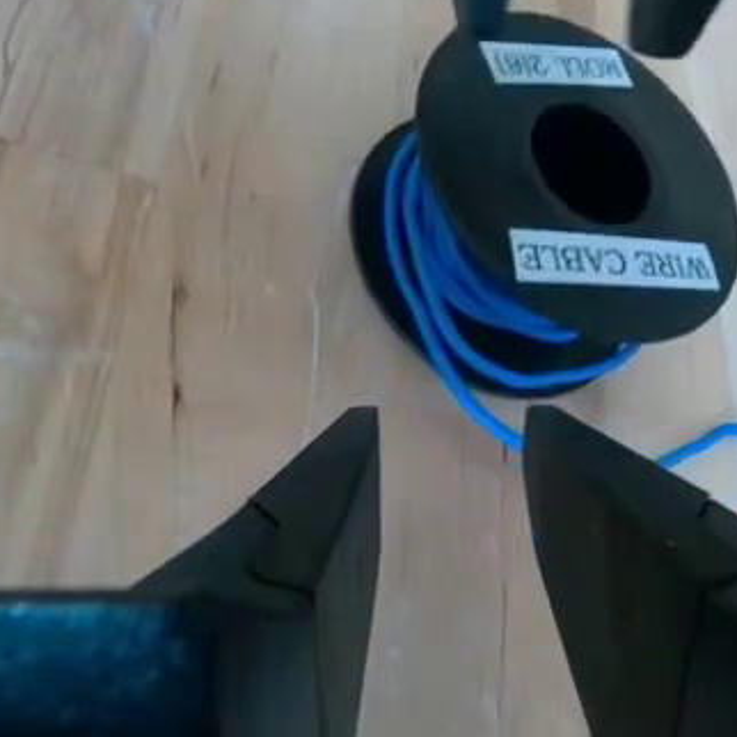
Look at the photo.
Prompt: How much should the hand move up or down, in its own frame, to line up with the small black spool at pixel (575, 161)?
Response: Up by 3.5 centimetres.

